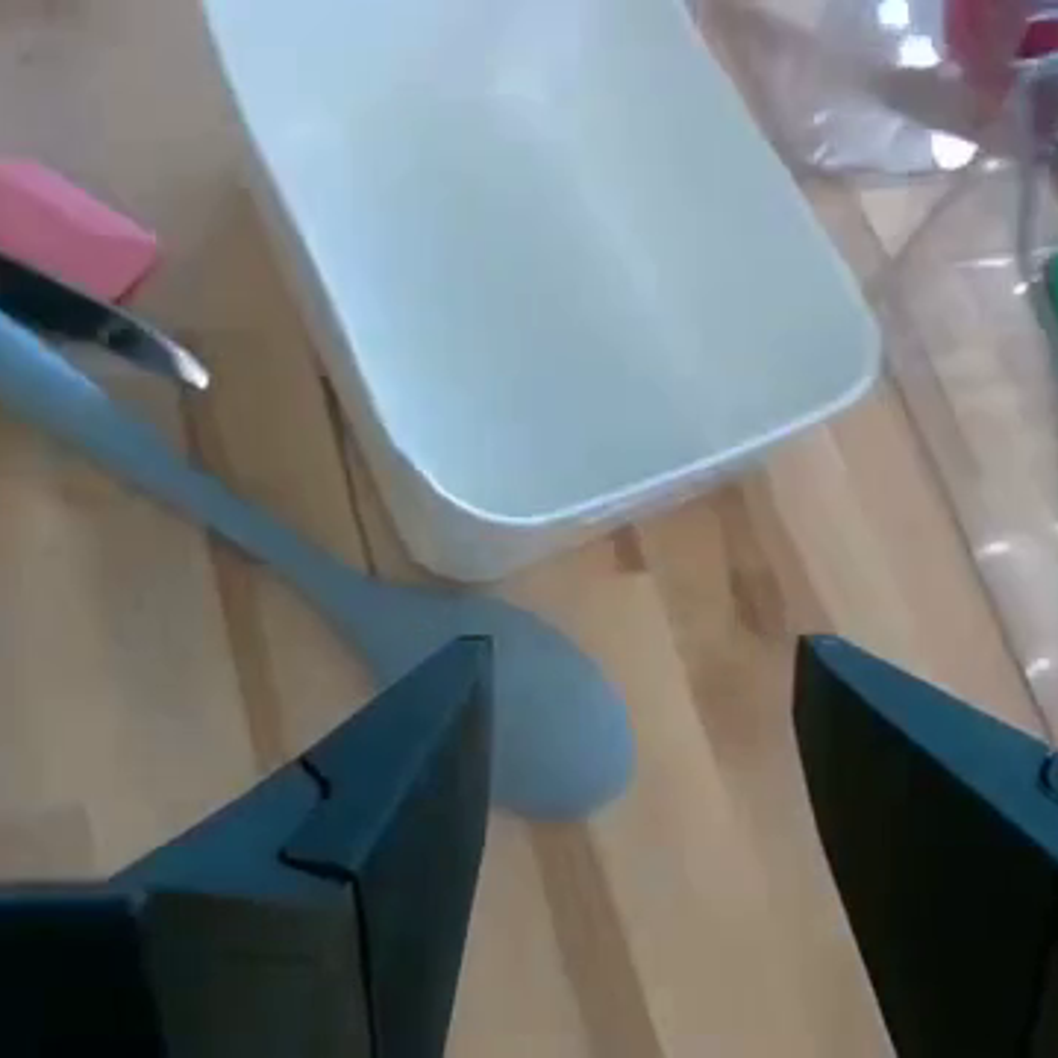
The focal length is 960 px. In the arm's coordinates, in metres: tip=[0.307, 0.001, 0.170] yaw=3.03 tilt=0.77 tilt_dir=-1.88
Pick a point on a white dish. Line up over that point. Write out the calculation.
White dish: at (524, 280)
Going straight down, the gripper lands at: (488, 822)
Offset right in the picture ≈ 0.005 m
Offset up in the picture ≈ 0.184 m
Picture right, in the arm's axes = (cos(yaw), sin(yaw)) = (cos(3.03), sin(3.03)) = (-0.994, 0.111)
Picture up, in the arm's axes = (-sin(yaw), cos(yaw)) = (-0.111, -0.994)
Move = offset right * picture right + offset up * picture up = 0.005 * (-0.994, 0.111) + 0.184 * (-0.111, -0.994) = (-0.025, -0.182) m
Target = tip + move = (0.307, 0.001) + (-0.025, -0.182) = (0.282, -0.181) m
Length of the move = sqrt((-0.025)^2 + (-0.182)^2) = 0.184 m
Lined up to begin with (within 0.02 m)? 0.184 >= 0.02, so no
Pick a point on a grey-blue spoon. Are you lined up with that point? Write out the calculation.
Grey-blue spoon: at (230, 530)
Going straight down, the gripper lands at: (488, 822)
Offset right in the picture ≈ -0.080 m
Offset up in the picture ≈ 0.080 m
Picture right, in the arm's axes = (cos(yaw), sin(yaw)) = (cos(3.03), sin(3.03)) = (-0.994, 0.111)
Picture up, in the arm's axes = (-sin(yaw), cos(yaw)) = (-0.111, -0.994)
Move = offset right * picture right + offset up * picture up = -0.080 * (-0.994, 0.111) + 0.080 * (-0.111, -0.994) = (0.071, -0.088) m
Target = tip + move = (0.307, 0.001) + (0.071, -0.088) = (0.378, -0.087) m
Length of the move = sqrt(0.071^2 + (-0.088)^2) = 0.113 m
Lined up (within 0.02 m)? 0.113 >= 0.02, so no
